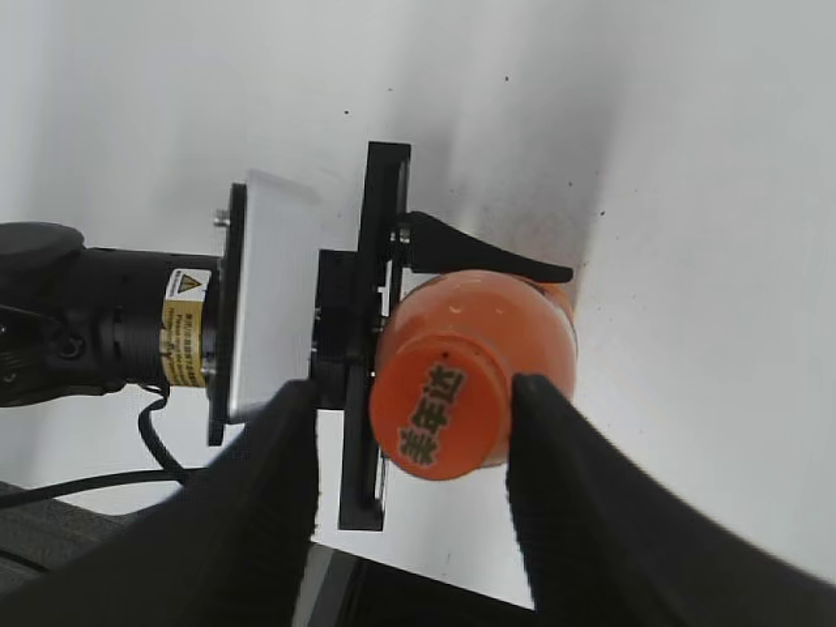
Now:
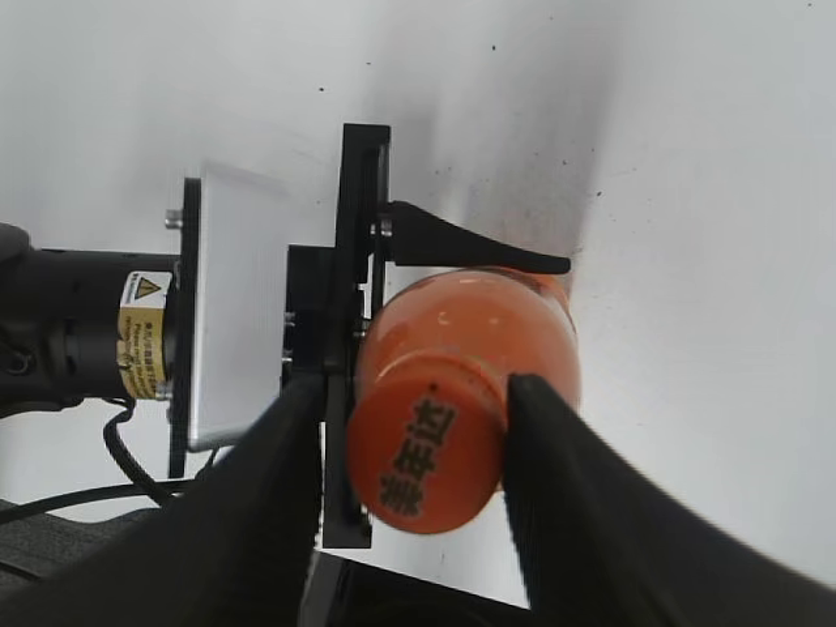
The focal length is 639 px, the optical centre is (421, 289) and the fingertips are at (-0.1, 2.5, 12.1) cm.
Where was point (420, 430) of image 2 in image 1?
[434, 390]
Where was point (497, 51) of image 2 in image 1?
[509, 82]
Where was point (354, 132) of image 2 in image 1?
[378, 149]
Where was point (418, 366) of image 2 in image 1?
[432, 341]
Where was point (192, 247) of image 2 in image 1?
[236, 244]
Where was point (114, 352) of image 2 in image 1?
[157, 339]
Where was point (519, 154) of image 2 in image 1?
[528, 176]
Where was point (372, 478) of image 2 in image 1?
[393, 433]
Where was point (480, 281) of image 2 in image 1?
[488, 278]
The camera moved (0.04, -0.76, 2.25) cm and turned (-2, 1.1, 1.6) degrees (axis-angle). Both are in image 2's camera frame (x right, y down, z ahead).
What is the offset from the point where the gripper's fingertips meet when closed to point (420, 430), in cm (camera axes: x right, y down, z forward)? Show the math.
Match in image 1: (434, 390)
Lens distortion: small
With the camera's turn undone = (434, 390) rotated by (2, -1.1, -1.6) degrees = (424, 367)
Parallax in y = 367 - 430 = -63 px
Pixels from centre = 367 - 289 = 78 px
Depth = (focal length * move down - pixels from centre * move ahead) / parallax = (639 * (-0.76) - 78 * 2.25) / (-63) = (-485.64 - 175.5) / (-63) = -661.14 / (-63) = 10.5 cm
Right of the camera = (x - centre x) * depth / focal length = (420 - 421) * 10.5 / 639 = 0.0 cm
Down from the camera = (y - centre y) * depth / focal length = (430 - 289) * 10.5 / 639 = 2.3 cm
From the fingertips = (right, down, depth) - fingertips = (0.0, 2.3, 10.5) - (-0.1, 2.5, 12.1) = (0.1, -0.2, -1.6) cm
Between the fingers? yes
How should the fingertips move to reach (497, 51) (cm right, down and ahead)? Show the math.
Match in image 1: (509, 82)
Lens distortion: small
With the camera's turn undone = (509, 82) rotated by (2, -1.1, -1.6) degrees = (491, 55)
Parallax in x = 491 - 497 = -6 px, too small to triangulate
Depth by eye: about 33.7 cm
Right of the camera = (x - centre x) * depth / focal length = (497 - 421) * 33.7 / 639 = 4.0 cm
Down from the camera = (y - centre y) * depth / focal length = (51 - 289) * 33.7 / 639 = -12.6 cm
From the fingertips = (right, down, depth) - fingertips = (4.0, -12.6, 33.7) - (-0.1, 2.5, 12.1) = (4.1, -15.1, 21.6) cm
Between the fingers? no
